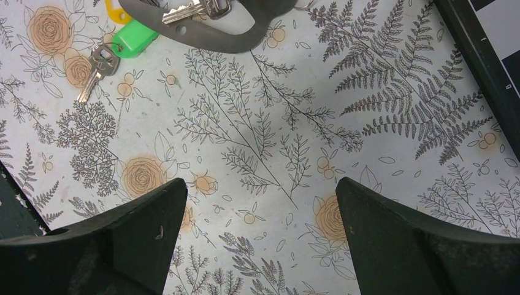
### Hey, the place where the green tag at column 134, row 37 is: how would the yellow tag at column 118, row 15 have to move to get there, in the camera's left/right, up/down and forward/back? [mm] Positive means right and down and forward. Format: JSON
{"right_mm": 15, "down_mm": 19, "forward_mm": -2}

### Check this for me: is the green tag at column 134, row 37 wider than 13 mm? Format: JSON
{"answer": true}

